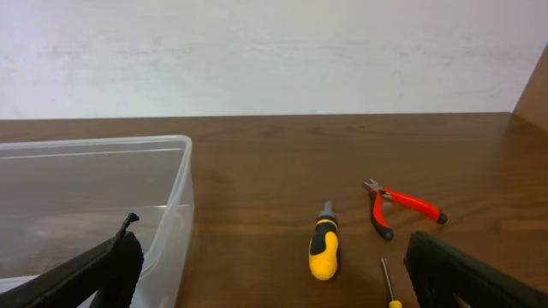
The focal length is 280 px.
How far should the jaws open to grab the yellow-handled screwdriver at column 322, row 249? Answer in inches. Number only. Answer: 1.0
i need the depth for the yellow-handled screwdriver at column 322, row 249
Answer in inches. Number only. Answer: 10.5
